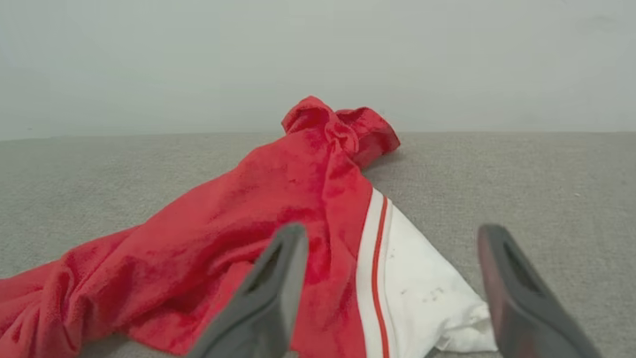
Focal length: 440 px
<question>Compare point column 461, row 321 with point column 213, row 120: which one is closer to the camera?</question>
<answer>point column 461, row 321</answer>
<question>Going by depth from the camera, is point column 72, row 226 the nearer one relative to point column 80, row 2? Write 1 for yes and 0 for no.</question>
<answer>1</answer>
<question>which one closer to camera, point column 348, row 162 or point column 523, row 351?</question>
<answer>point column 523, row 351</answer>
<question>Find the distance between point column 143, row 318 and the camera. Report lengths in cm.</question>
<answer>27.1</answer>
<question>If you measured straight from point column 80, row 2 to point column 523, row 351 with a ruler, what would you get? Report lengths in cm.</question>
<answer>74.7</answer>
<question>What distance is there between point column 461, row 321 and point column 348, row 162? Report lengths in cm.</question>
<answer>15.3</answer>
